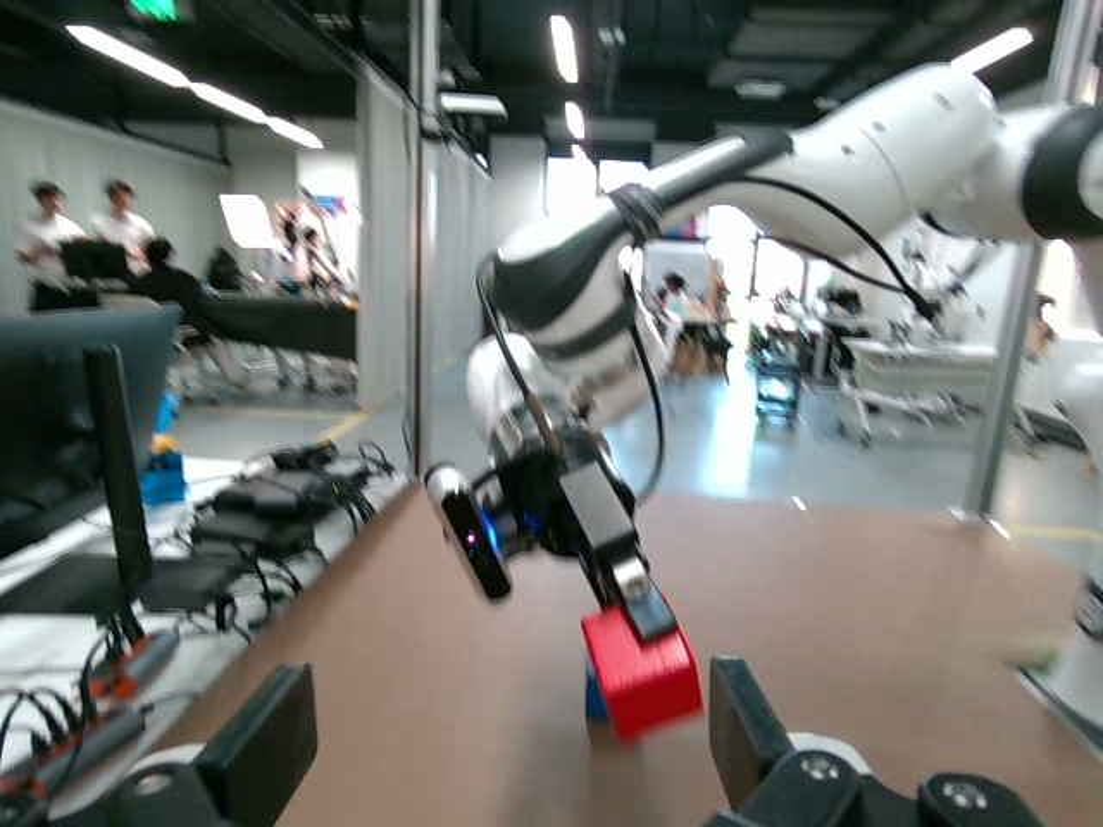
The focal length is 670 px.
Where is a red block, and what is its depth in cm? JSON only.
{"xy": [648, 684], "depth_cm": 41.6}
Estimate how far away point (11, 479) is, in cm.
81.9
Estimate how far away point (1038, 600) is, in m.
1.013
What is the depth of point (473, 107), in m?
1.234
